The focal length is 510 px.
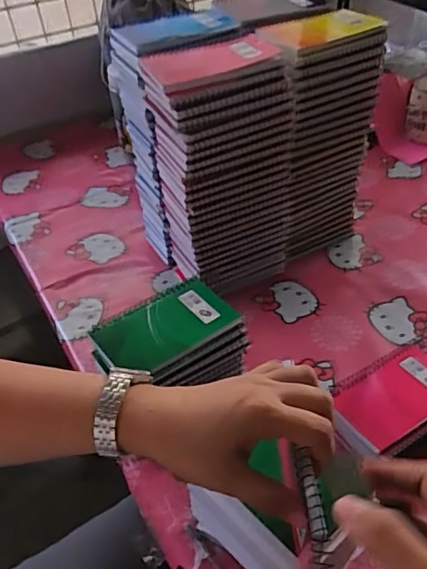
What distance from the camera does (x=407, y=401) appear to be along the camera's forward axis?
0.511 metres

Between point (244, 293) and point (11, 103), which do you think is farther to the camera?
point (11, 103)

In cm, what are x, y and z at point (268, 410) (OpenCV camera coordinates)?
(3.4, 7.9, 30.2)

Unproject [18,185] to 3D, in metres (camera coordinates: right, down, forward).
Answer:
(-0.344, -0.165, 0.971)

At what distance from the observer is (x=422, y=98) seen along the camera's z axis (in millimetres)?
960

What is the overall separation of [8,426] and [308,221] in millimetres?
517

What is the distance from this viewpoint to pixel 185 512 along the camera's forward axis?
18.78 inches

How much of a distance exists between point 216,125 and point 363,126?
0.761ft

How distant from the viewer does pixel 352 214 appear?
0.775 m

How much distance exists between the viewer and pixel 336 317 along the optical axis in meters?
0.665

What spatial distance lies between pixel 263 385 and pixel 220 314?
0.653 feet

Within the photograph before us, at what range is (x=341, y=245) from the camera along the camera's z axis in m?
0.779

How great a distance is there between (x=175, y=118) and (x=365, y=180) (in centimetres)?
48.0

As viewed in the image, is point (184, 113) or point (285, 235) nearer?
point (184, 113)

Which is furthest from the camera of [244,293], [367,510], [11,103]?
[11,103]

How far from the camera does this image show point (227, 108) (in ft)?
1.801

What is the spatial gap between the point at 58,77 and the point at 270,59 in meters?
0.672

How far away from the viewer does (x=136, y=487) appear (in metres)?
0.518

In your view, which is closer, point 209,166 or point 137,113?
point 209,166

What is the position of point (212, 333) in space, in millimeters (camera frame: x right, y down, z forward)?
(0, 51, 498)

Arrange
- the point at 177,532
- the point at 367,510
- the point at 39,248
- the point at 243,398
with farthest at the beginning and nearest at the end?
the point at 39,248
the point at 177,532
the point at 243,398
the point at 367,510

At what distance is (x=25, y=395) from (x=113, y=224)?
0.556m

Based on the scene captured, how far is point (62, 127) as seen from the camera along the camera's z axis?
109.6cm
